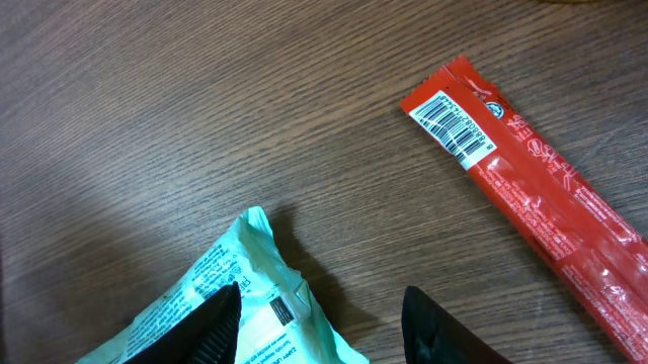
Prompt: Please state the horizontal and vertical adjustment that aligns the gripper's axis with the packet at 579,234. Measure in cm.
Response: The offset is 8.7 cm right and 0.9 cm up.

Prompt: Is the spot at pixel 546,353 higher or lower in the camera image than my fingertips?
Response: The spot at pixel 546,353 is lower in the camera image.

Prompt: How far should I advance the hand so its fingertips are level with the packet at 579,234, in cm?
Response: Approx. 2.1 cm.

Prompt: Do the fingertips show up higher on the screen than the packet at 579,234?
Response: No.

